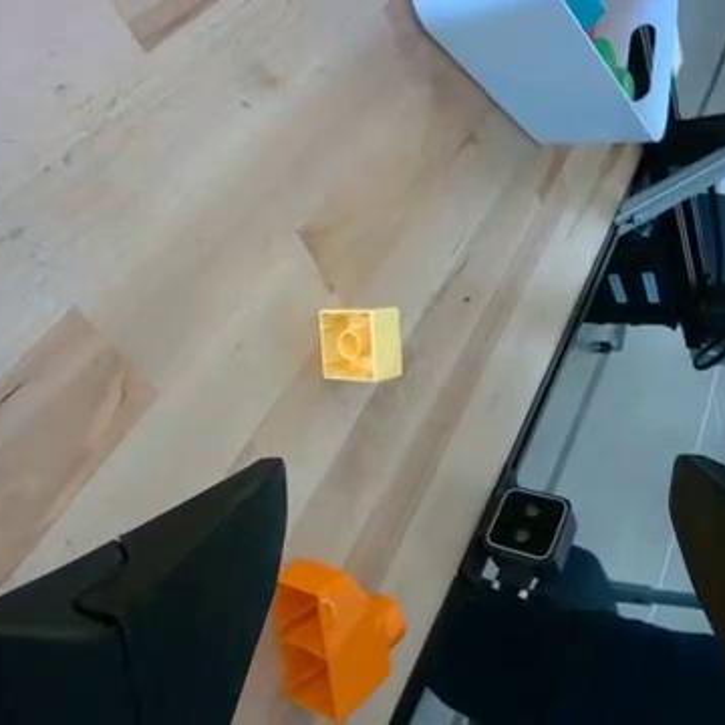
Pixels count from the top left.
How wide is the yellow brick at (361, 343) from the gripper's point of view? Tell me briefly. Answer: Measured across, the yellow brick at (361, 343) comes to 3.9 cm.
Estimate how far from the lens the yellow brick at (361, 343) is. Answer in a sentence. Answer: Relative to the camera, the yellow brick at (361, 343) sits at a depth of 28.9 cm.
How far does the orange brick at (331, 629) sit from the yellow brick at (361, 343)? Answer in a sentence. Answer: The distance separating the yellow brick at (361, 343) and the orange brick at (331, 629) is roughly 12.2 cm.
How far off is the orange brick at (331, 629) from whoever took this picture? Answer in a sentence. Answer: The orange brick at (331, 629) has a depth from the camera of 27.1 cm.
